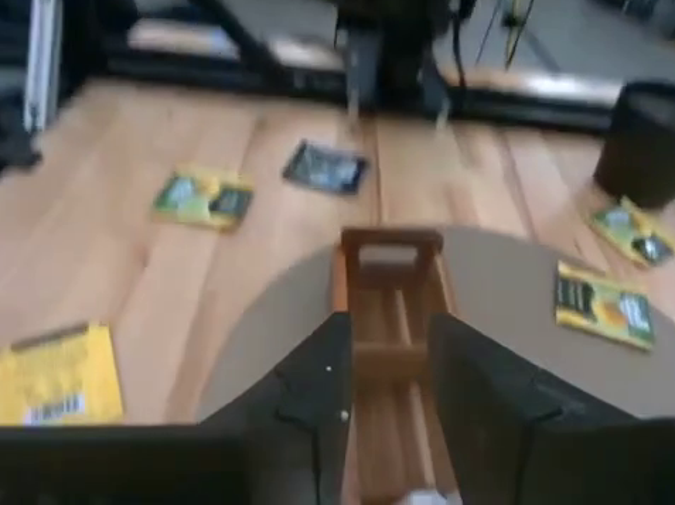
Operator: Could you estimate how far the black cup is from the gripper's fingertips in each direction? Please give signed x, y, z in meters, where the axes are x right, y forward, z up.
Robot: 0.279, 0.321, 0.114
